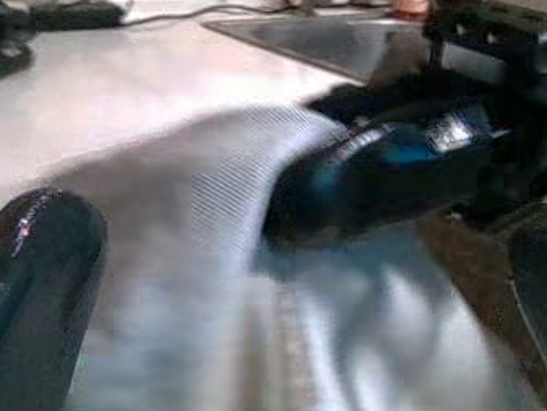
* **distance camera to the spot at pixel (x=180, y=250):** 5.0 inches
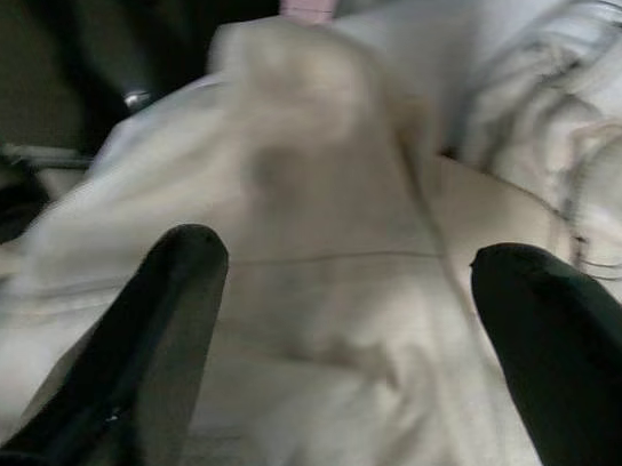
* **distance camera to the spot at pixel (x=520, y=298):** 3.3 inches
